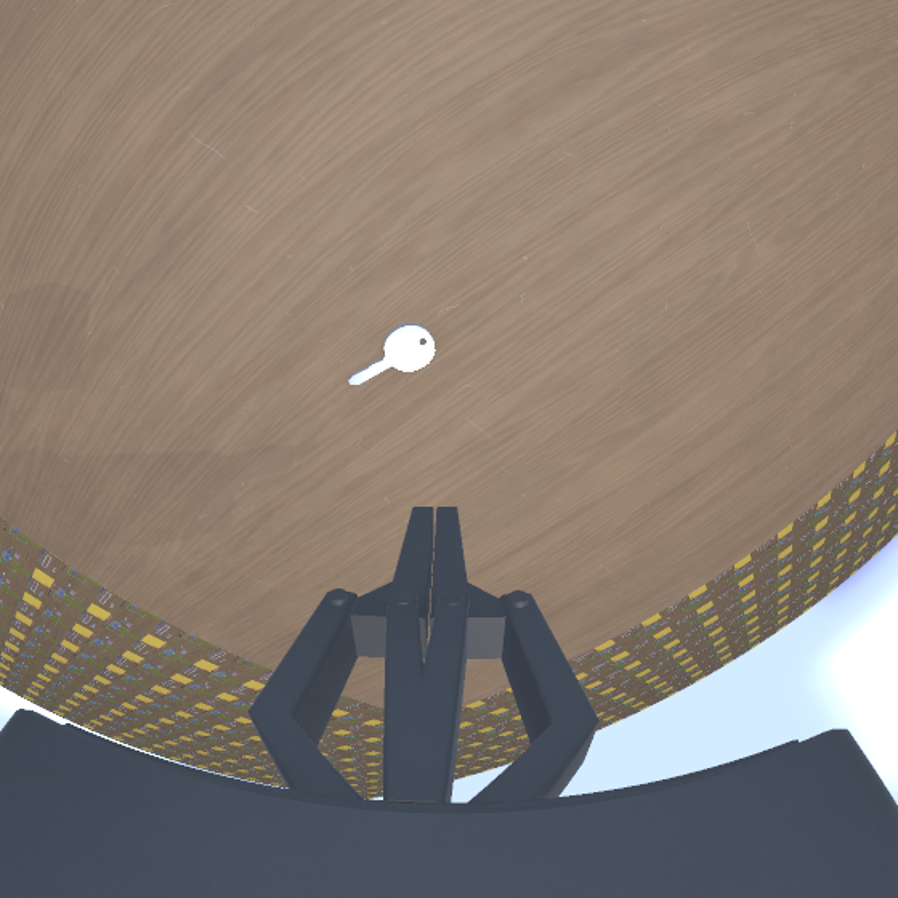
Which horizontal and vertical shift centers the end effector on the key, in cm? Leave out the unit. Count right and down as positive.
(-2.1, -4.5)
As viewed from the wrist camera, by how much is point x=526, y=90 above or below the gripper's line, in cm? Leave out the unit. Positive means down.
-17.4
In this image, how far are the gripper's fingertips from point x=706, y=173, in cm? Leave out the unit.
23.2
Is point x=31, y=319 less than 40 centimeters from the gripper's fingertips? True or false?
True
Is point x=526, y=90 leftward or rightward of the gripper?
right
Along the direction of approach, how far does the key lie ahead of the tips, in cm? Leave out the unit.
9.8
